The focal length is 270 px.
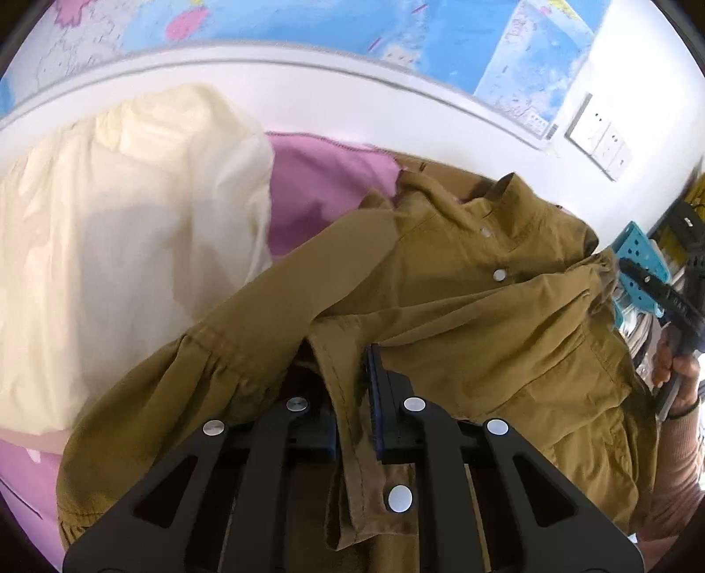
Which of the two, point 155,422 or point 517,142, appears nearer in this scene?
point 155,422

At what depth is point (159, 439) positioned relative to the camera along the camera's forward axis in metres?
0.076

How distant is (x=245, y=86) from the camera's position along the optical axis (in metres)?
0.188

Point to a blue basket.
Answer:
(638, 259)

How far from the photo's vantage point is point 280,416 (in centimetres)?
7.3

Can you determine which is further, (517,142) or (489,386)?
(517,142)

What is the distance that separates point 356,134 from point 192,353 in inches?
10.29

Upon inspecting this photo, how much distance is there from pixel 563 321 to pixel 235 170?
28.9 centimetres

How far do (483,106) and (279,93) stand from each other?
0.743 feet

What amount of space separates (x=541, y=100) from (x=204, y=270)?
0.407m

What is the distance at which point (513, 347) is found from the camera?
0.185 meters

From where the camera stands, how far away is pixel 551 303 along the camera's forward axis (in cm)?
18.9

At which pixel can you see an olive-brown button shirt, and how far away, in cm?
(463,307), 17.5 cm

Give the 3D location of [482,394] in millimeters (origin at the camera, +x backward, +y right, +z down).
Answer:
(-180, 98, 83)

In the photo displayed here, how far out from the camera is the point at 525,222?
26.8 centimetres

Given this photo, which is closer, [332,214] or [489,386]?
[489,386]

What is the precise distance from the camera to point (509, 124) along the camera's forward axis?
0.872 ft

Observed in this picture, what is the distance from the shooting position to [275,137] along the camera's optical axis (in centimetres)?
23.2

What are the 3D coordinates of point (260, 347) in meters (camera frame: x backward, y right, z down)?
(-0.104, -0.038, 0.025)

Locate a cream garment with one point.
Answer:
[110,228]
